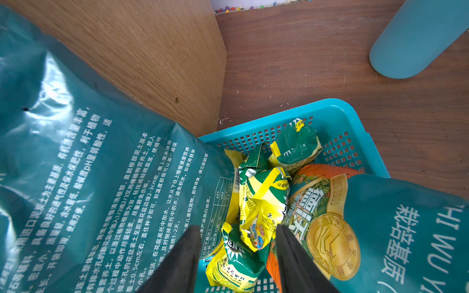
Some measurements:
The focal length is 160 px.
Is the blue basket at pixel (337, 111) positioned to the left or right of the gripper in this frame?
Hmm, right.

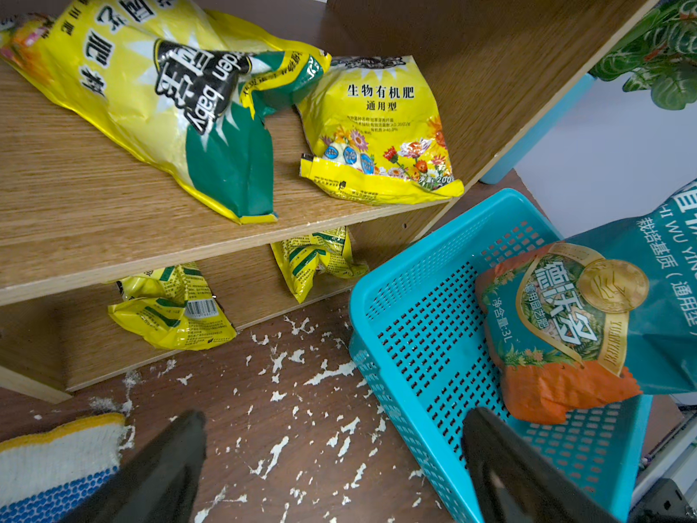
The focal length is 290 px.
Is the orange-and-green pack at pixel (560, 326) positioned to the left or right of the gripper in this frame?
Hmm, right.

